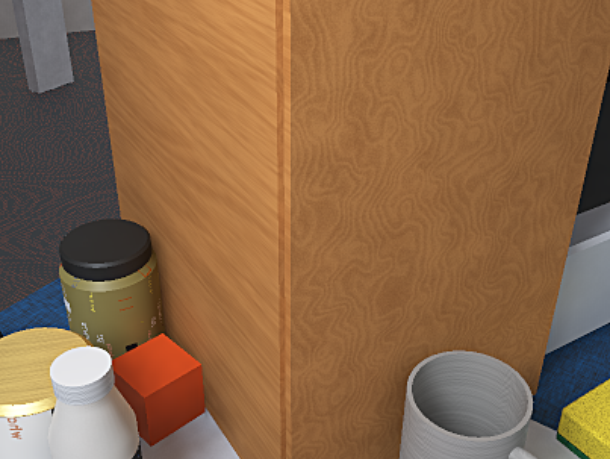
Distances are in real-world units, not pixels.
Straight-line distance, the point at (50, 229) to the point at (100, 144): 0.562 metres.
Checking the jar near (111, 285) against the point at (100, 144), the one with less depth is the jar near (111, 285).
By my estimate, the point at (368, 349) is 0.448 metres from the camera.
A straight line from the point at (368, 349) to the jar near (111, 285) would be 0.195 metres long.
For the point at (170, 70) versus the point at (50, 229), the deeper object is the point at (50, 229).
